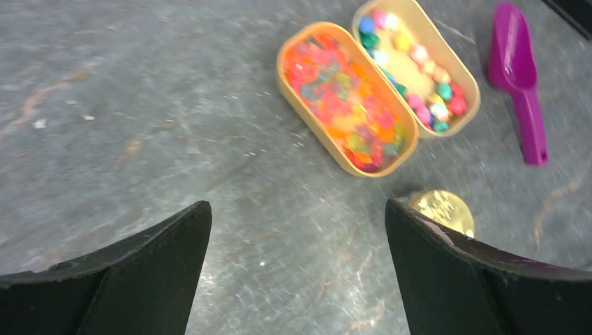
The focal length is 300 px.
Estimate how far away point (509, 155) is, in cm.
43.9
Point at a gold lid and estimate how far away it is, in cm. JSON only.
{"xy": [438, 204], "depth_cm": 34.0}
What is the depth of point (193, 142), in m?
0.353
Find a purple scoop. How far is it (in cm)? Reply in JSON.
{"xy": [512, 66], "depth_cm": 42.1}
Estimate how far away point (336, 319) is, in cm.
37.2
